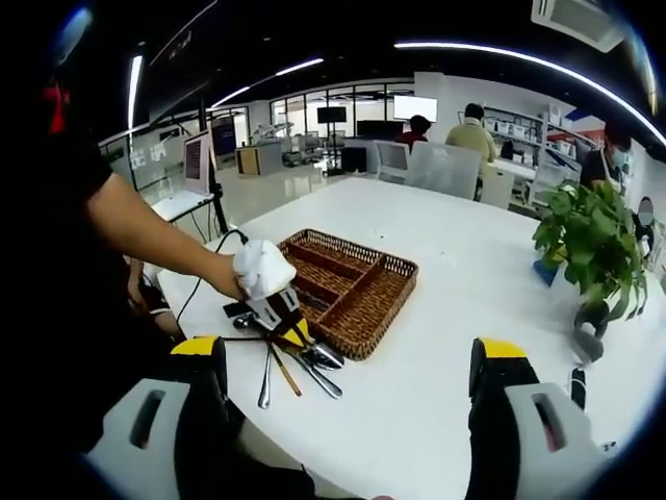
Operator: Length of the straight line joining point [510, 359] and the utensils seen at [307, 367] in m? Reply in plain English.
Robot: approx 0.330 m
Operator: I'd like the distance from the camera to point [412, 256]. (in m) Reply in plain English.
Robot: Close to 0.594 m.
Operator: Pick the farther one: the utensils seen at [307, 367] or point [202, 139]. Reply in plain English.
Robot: Point [202, 139] is the more distant one.
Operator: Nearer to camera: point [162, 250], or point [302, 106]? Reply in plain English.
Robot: Point [162, 250], I think.
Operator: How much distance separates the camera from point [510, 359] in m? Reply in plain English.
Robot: 0.063 m or so.
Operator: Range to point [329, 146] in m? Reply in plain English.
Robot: That's 5.160 m.
